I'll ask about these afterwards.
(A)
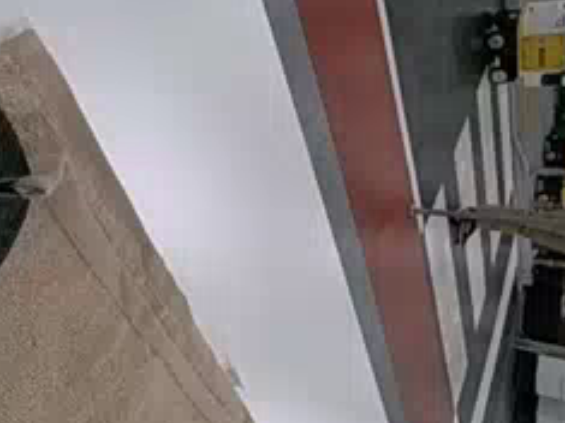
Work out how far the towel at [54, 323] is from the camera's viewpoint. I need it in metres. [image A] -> 0.24 m
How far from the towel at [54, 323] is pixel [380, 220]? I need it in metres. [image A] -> 2.95 m
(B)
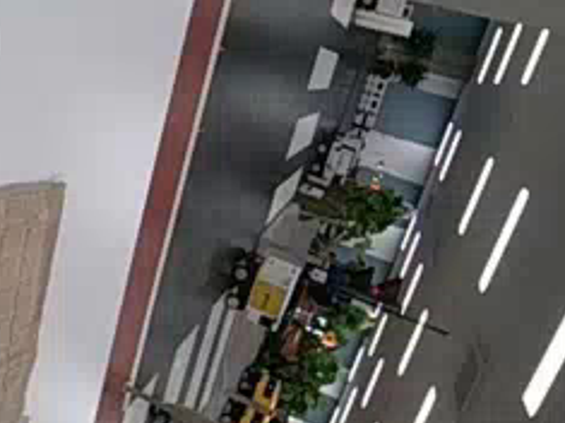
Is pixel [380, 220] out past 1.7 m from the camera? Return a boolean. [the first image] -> true
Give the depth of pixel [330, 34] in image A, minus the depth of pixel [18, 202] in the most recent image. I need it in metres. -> 2.01 m
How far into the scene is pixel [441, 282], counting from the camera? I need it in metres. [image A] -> 4.42 m
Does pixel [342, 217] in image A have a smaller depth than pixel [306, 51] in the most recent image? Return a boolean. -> true
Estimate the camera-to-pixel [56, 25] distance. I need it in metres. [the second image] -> 0.35 m
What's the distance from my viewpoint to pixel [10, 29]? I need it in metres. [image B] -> 0.31 m
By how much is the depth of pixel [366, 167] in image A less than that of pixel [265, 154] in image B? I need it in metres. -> 2.72 m
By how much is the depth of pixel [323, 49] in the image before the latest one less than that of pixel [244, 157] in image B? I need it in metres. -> 2.34 m
